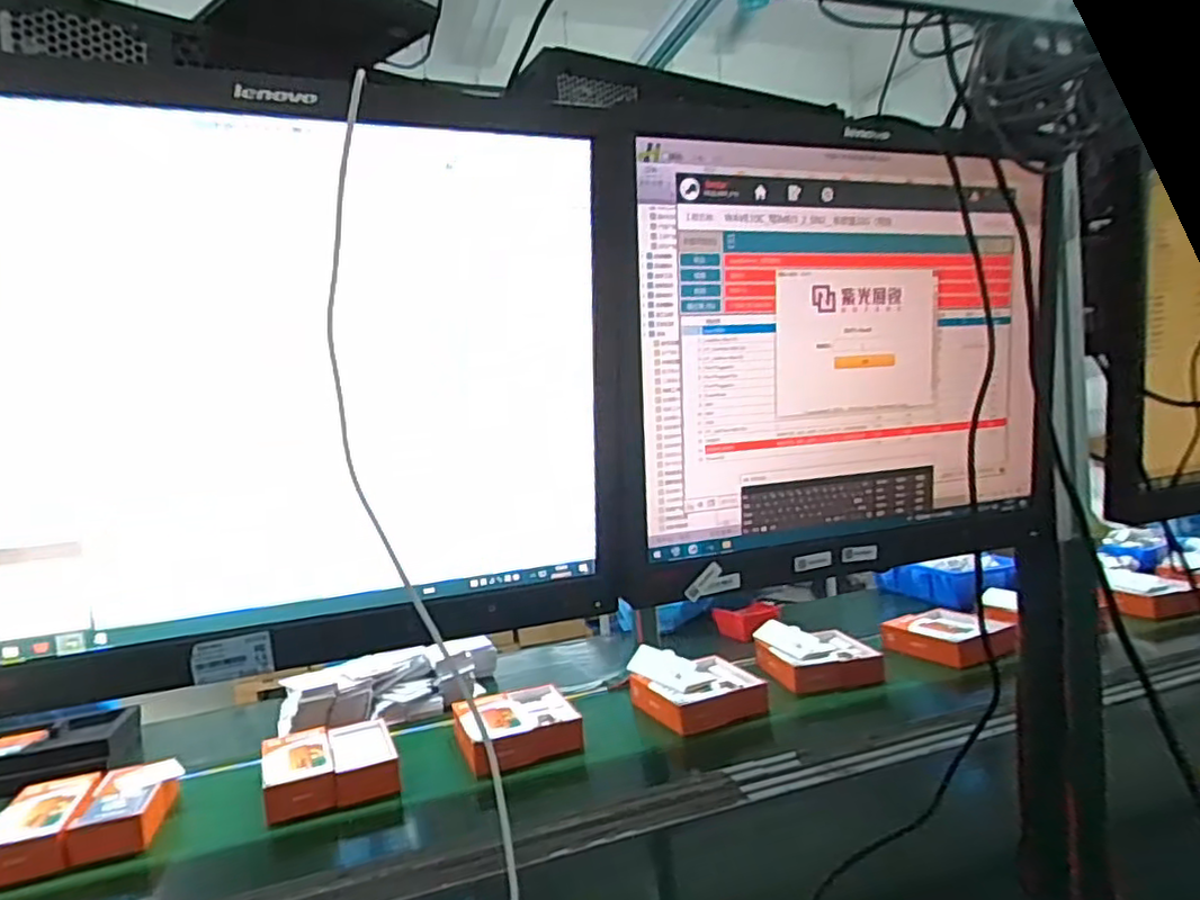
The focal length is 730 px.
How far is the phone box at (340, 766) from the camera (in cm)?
117.4
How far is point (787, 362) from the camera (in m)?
0.49
